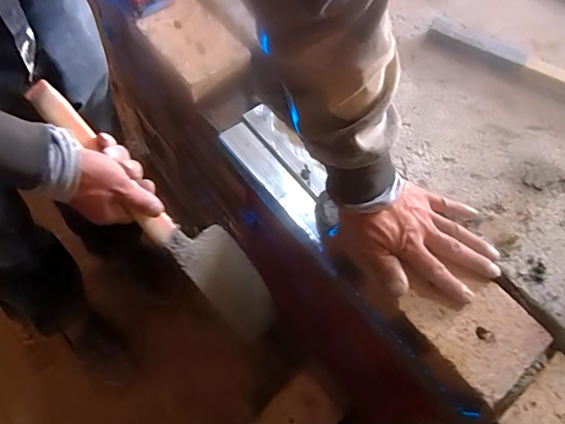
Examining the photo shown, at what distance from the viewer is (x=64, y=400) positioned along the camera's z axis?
3.413 feet

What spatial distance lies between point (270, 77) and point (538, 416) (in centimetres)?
51.9

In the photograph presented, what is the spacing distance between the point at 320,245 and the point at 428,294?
5.58 inches

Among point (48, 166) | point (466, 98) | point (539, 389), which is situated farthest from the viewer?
point (466, 98)

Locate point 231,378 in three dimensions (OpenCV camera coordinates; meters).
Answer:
(-0.122, 0.390, 1.035)

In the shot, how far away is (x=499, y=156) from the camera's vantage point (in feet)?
1.893

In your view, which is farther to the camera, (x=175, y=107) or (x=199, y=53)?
(x=175, y=107)

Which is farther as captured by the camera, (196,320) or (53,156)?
(196,320)

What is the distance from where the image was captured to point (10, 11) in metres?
0.406

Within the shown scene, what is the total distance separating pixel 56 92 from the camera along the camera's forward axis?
45.0cm

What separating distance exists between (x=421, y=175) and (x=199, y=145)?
15.60 inches

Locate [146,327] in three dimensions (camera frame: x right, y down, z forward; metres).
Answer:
(-0.323, 0.271, 1.028)

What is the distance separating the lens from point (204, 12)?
670 mm

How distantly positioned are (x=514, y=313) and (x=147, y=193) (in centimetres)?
42.0

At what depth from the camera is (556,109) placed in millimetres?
615

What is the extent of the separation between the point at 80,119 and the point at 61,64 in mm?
97

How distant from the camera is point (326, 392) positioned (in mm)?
822

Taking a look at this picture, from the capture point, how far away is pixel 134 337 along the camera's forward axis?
3.325 feet

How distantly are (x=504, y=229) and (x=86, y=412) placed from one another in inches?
39.24

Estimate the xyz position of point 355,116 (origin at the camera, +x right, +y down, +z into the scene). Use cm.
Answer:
(6.5, -8.6, 39.1)

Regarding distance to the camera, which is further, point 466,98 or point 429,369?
point 466,98

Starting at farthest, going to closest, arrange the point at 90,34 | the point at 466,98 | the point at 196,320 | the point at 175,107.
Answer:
the point at 196,320, the point at 175,107, the point at 466,98, the point at 90,34

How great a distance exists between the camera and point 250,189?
2.076ft
